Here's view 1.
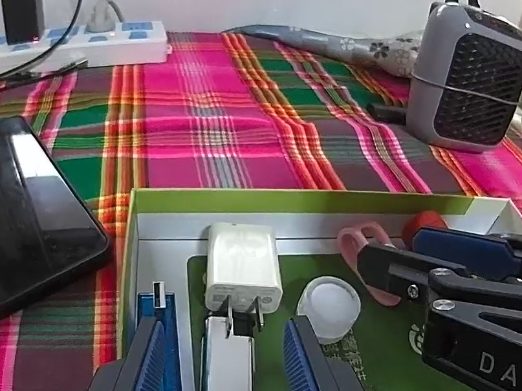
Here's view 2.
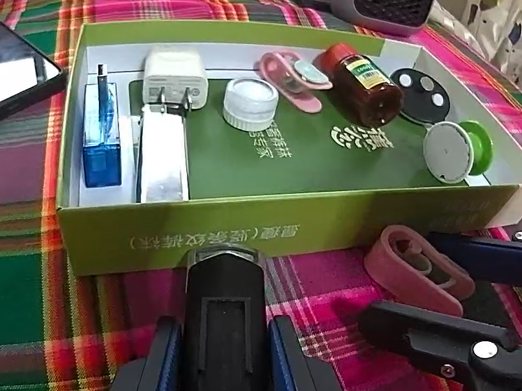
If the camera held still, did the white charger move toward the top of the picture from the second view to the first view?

No

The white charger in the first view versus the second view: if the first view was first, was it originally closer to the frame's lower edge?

Yes

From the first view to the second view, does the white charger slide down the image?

No

